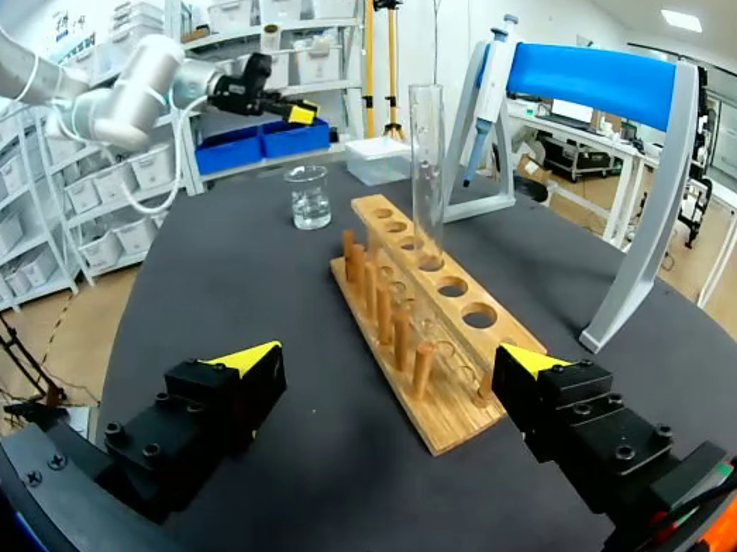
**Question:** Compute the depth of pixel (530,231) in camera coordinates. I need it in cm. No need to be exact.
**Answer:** 39 centimeters

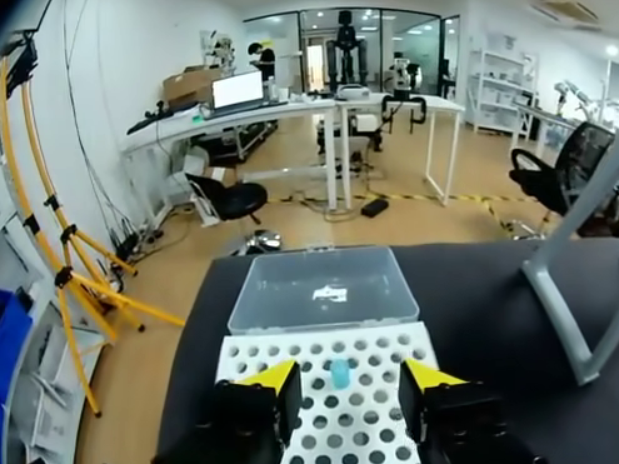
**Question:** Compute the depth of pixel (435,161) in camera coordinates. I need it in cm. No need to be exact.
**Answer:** 244 centimeters

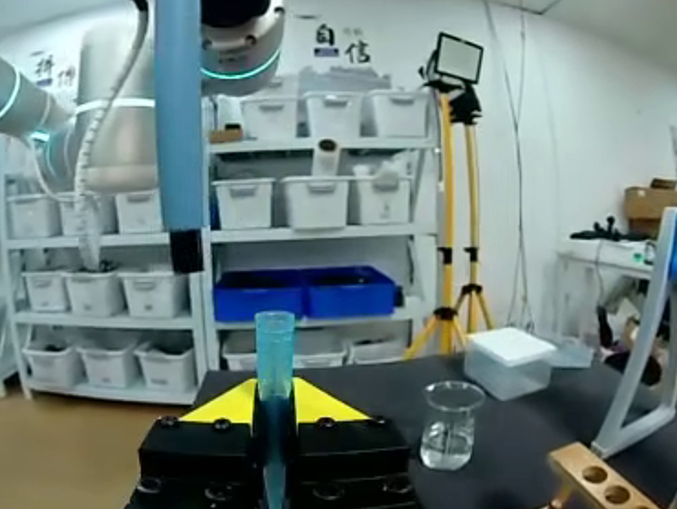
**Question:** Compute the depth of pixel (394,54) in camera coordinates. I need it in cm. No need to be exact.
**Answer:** 228 centimeters

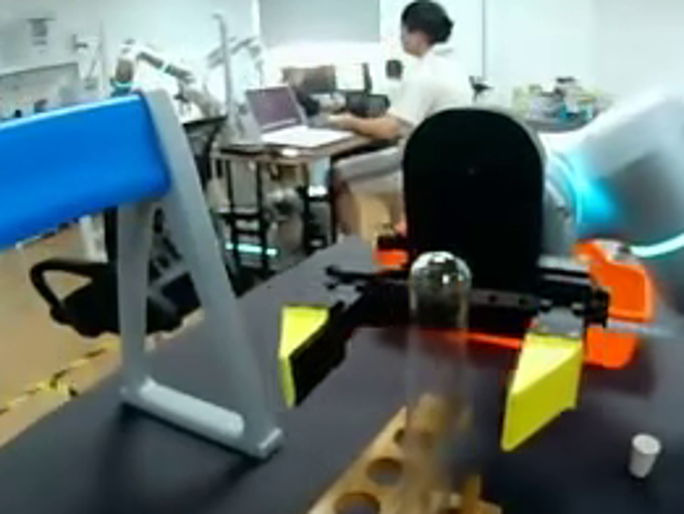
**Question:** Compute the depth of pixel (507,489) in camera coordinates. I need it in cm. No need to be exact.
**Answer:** 36 centimeters

